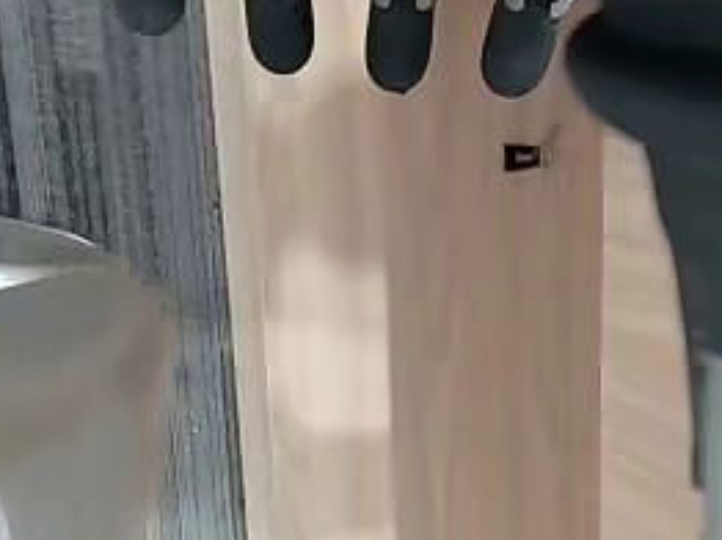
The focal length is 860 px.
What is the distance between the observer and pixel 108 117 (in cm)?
61.0

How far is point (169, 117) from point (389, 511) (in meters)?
0.352

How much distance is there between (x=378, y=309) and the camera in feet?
2.181

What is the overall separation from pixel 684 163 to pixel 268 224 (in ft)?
1.833

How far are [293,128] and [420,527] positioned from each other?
0.341m

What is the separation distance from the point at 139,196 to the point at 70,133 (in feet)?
0.211

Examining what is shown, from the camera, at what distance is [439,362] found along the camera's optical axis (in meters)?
0.699

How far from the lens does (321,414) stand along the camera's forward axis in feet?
2.139

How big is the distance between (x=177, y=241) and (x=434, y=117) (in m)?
0.217

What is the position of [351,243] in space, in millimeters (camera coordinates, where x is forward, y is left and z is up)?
(646, 9, 20)

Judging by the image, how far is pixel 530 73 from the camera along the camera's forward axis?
0.566ft

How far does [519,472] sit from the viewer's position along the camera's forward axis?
2.466 ft

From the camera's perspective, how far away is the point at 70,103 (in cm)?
59.7

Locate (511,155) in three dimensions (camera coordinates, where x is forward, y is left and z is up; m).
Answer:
(0.712, -0.120, 0.094)

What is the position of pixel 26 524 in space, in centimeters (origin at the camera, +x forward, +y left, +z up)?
(19.0, 7.5, -5.7)

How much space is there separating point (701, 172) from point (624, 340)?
718 mm

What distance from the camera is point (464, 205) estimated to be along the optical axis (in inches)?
27.21

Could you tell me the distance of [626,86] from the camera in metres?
0.064
